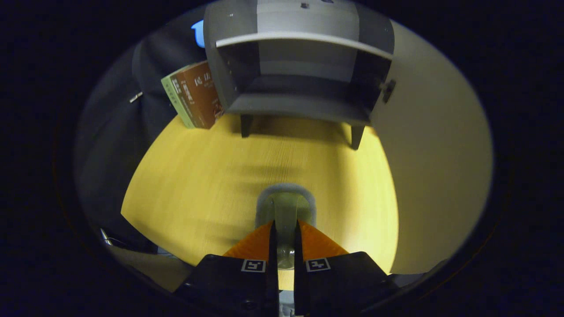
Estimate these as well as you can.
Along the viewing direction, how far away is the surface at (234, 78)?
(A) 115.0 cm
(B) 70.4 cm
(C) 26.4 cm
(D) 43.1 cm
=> C
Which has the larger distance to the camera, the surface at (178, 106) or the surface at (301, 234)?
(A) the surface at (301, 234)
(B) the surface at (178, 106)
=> B
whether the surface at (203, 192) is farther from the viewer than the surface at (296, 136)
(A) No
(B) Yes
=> A
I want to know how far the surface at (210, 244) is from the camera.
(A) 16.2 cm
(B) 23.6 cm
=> B
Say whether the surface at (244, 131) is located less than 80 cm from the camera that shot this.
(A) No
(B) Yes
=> B
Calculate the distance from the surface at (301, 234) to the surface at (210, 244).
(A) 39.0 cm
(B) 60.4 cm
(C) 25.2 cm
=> C
